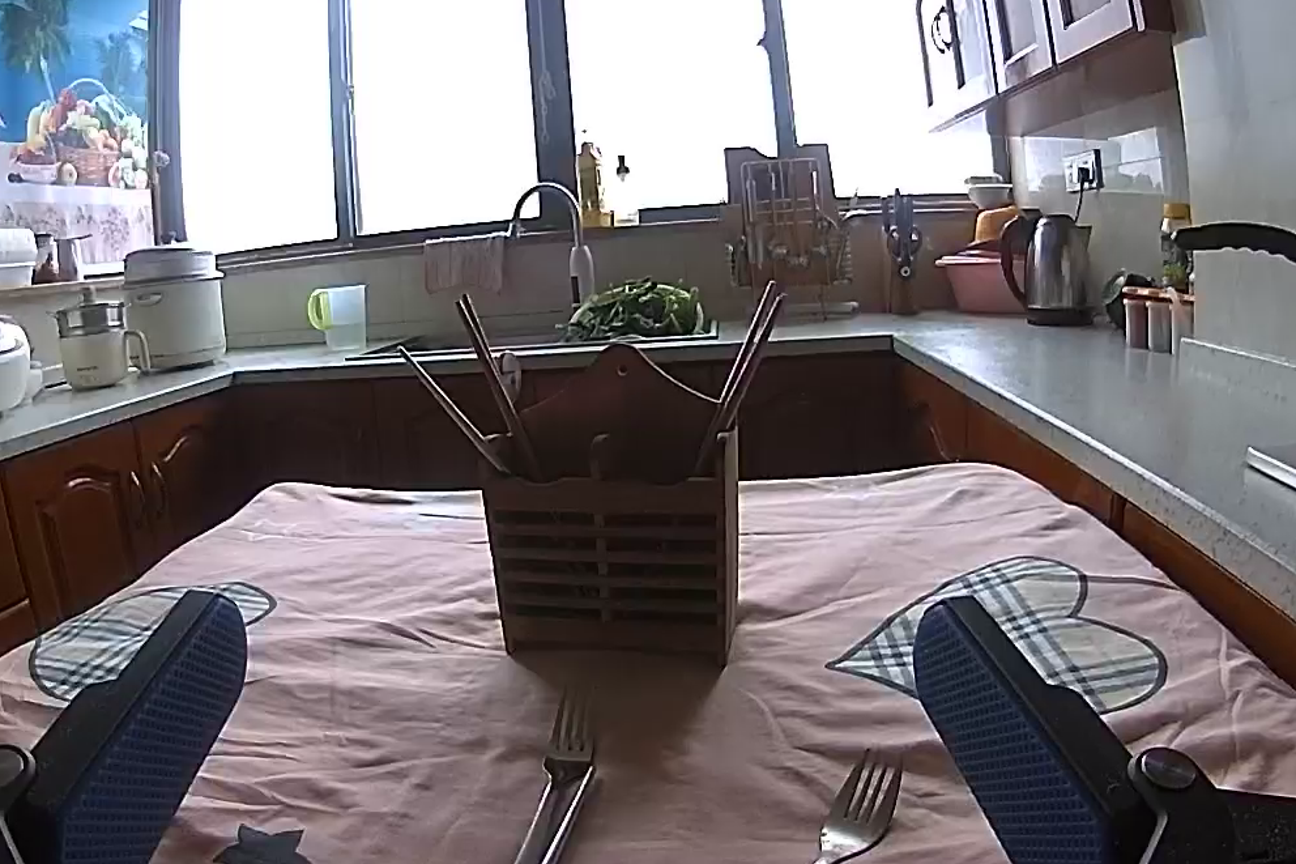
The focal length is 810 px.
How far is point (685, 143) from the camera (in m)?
2.208
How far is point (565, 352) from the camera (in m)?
1.561
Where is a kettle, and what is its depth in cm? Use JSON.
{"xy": [1054, 296], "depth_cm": 139.2}
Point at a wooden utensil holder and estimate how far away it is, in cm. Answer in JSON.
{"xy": [634, 566], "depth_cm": 45.5}
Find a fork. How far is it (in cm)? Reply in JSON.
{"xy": [858, 814], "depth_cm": 28.9}
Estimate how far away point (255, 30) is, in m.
2.382
